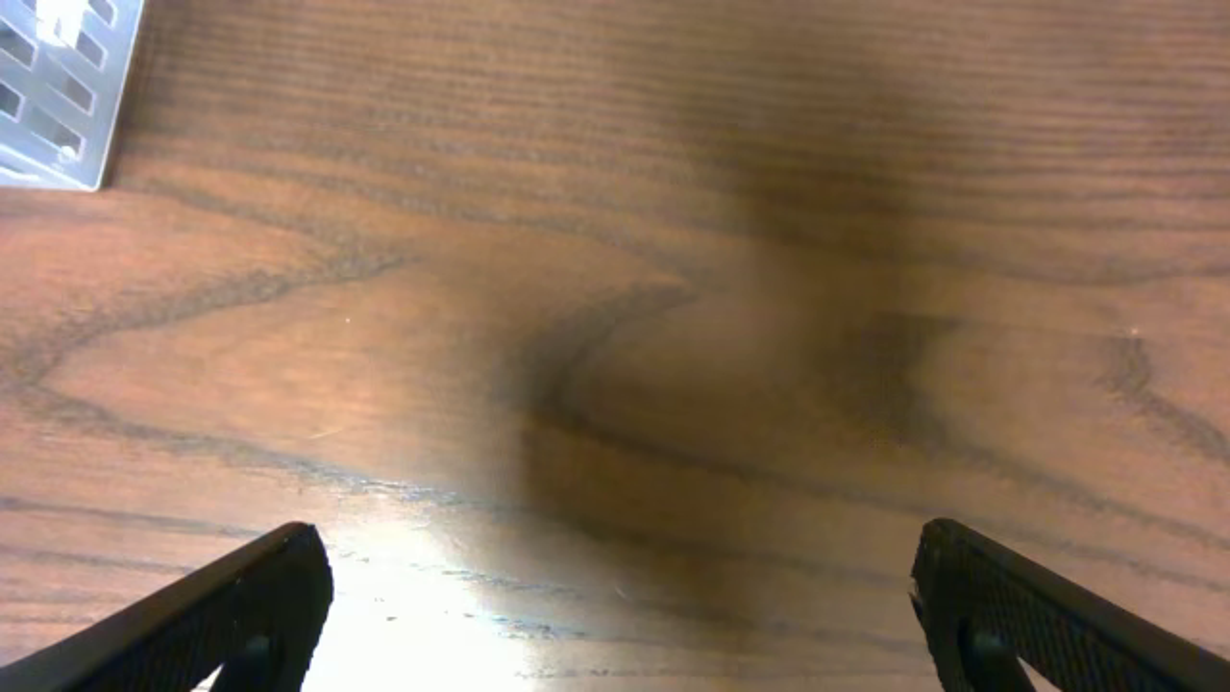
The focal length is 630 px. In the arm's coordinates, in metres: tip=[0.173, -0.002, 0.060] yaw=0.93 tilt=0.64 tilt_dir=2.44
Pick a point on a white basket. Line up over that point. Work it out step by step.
White basket: pixel (66, 37)
Going straight down, the gripper lands at: (597, 532)
Gap right in the picture ≈ -0.140 m
Gap up in the picture ≈ 0.125 m
Picture right, in the arm's axes = (cos(yaw), sin(yaw)) = (cos(0.93), sin(0.93)) = (0.598, 0.802)
Picture up, in the arm's axes = (-sin(yaw), cos(yaw)) = (-0.802, 0.598)
Move = gap right × picture right + gap up × picture up = -0.140 × (0.598, 0.802) + 0.125 × (-0.802, 0.598) = (-0.184, -0.038) m
Target = tip + move = (0.173, -0.002) + (-0.184, -0.038) = (-0.011, -0.040) m
Length of the move = √((-0.184)² + (-0.038)²) = 0.188 m
Lined up to begin with (within 0.02 m)? 0.188 ≥ 0.02, so no
